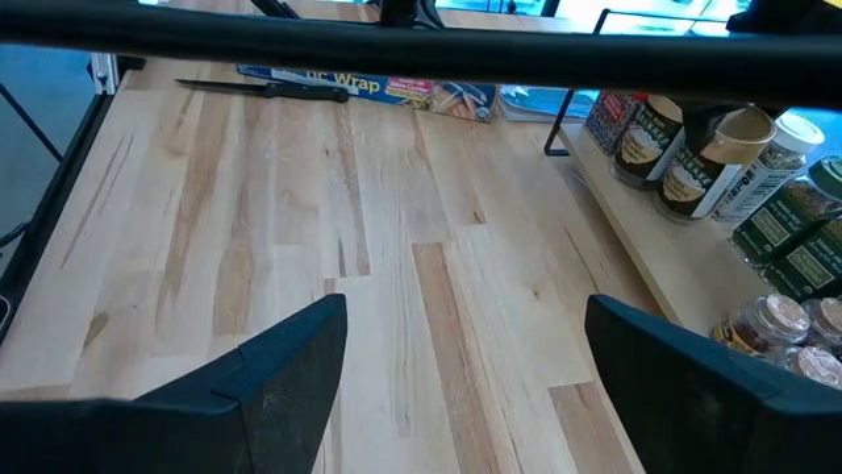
> Is the green-lidded jar at (805, 203) still farther away than 24 inches along the line the tool tip is pointing?
No
> Does reaching the green-lidded jar at (805, 203) mean moving the hand left or right?
Right
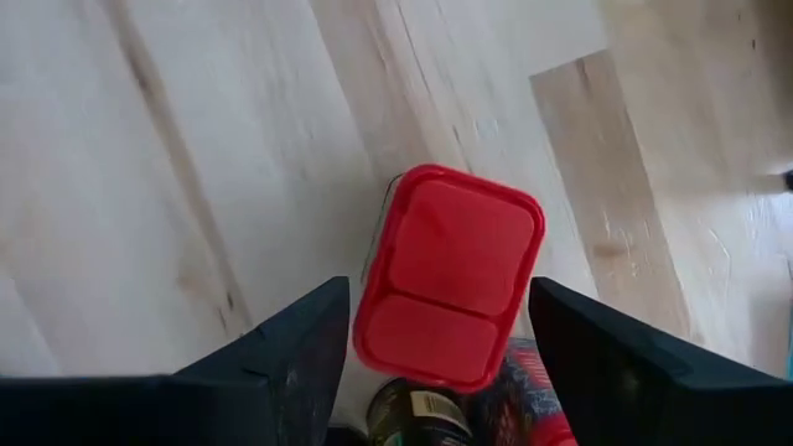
> Is the red boxy tin at (464, 227) still farther away than 1 inch along the line the tool tip is pointing?
No
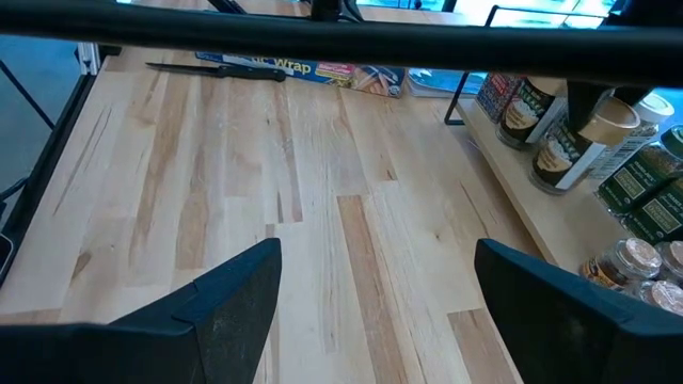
> Is the green-lidded jar at (653, 166) still farther away than 18 inches along the line the tool tip is pointing?
No
